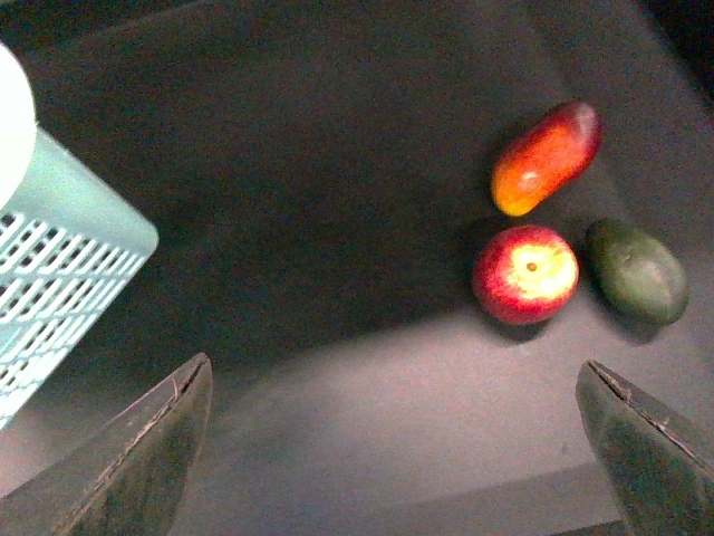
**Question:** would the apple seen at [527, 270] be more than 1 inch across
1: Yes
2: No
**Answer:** 1

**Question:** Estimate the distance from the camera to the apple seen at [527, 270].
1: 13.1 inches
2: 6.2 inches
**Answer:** 1

